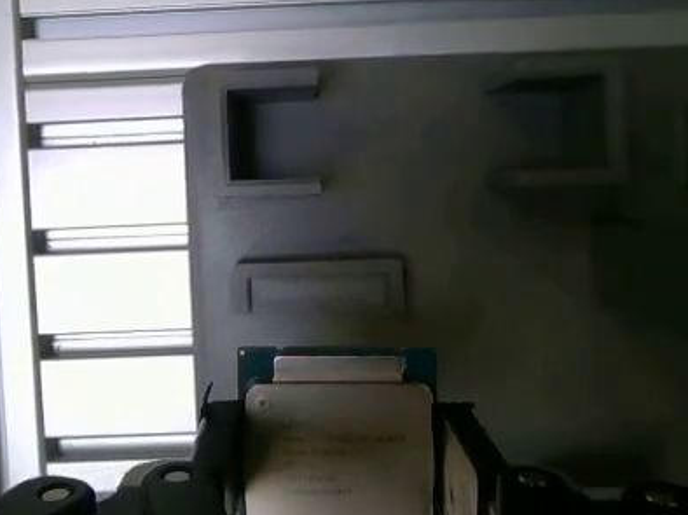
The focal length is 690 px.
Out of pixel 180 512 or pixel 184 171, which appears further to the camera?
pixel 184 171

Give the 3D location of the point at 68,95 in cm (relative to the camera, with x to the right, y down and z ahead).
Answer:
(-10.1, -6.0, 24.3)

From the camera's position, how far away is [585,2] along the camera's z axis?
254 mm

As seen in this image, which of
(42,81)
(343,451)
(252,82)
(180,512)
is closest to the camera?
(180,512)

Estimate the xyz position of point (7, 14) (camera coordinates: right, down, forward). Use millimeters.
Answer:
(-123, -89, 238)

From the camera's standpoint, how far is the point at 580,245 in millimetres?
256

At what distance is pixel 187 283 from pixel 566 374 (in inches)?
5.61

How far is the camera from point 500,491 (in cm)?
11.9

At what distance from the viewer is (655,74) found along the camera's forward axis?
0.253m

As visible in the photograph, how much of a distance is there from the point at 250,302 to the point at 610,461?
145mm

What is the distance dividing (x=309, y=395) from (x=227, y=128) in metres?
0.090

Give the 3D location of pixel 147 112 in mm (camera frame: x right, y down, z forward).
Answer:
(-72, -53, 246)

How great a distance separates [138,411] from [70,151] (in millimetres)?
101

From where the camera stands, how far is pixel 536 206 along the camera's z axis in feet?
0.832

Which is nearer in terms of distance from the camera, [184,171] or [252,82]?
[252,82]

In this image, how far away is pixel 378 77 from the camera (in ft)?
0.804

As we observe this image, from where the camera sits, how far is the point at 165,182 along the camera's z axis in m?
0.249

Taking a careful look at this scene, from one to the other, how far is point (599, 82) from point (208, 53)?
133 mm

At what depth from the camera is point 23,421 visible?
0.255 metres

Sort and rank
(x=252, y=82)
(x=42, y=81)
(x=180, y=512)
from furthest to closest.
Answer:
(x=42, y=81)
(x=252, y=82)
(x=180, y=512)

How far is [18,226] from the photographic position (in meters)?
0.247

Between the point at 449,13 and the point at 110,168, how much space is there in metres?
0.137

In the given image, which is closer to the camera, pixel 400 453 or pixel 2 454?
pixel 400 453
